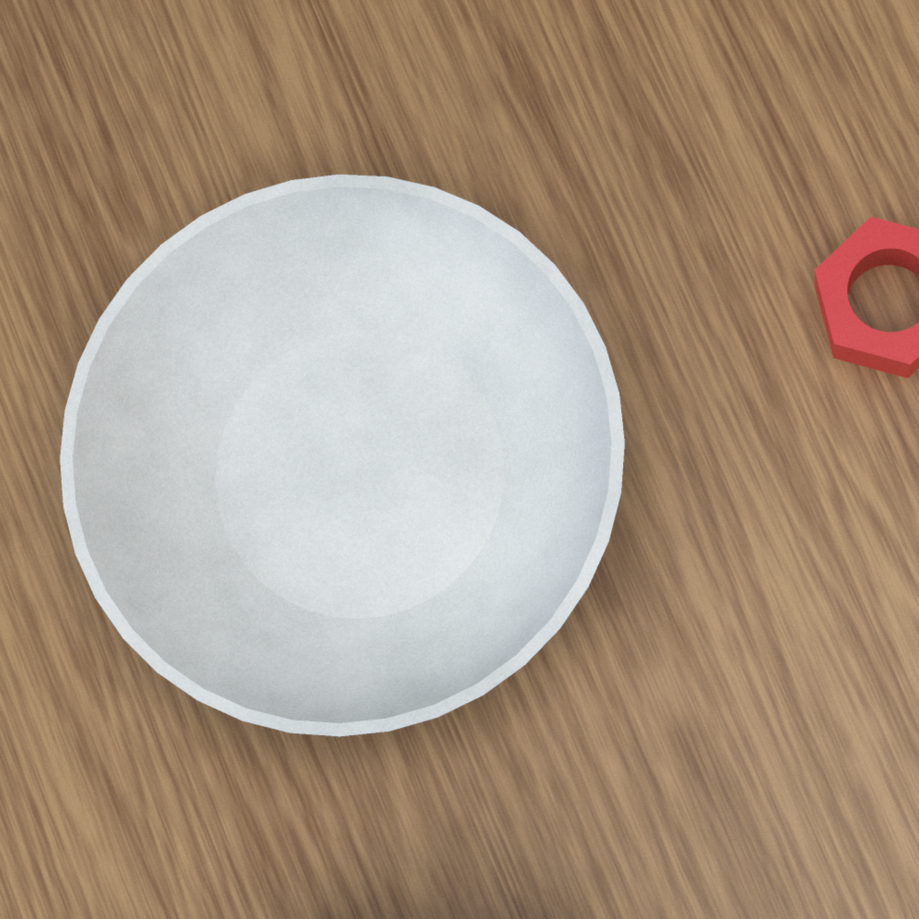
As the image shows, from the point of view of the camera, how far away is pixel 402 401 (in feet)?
2.41

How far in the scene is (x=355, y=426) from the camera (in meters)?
0.73

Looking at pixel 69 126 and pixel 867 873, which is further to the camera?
pixel 69 126

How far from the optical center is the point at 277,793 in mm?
726

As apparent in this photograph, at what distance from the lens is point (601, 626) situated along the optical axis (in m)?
0.72

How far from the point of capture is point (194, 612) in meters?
0.72

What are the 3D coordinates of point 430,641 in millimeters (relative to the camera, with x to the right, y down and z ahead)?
(-7, 43, 716)

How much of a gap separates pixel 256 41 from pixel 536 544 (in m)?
0.15

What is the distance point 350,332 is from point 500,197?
5.0 cm

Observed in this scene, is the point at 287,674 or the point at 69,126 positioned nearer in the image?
the point at 287,674

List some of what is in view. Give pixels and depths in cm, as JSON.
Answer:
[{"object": "bowl", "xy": [342, 455], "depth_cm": 73.4}]

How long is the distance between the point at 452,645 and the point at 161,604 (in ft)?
0.23

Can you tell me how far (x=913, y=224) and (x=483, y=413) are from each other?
114 millimetres

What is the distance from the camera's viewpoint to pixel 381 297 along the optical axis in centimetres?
73.4

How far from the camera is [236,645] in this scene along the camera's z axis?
71.6 cm

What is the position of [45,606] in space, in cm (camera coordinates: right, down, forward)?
(-10.2, 3.6, 74.0)

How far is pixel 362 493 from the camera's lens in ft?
2.40
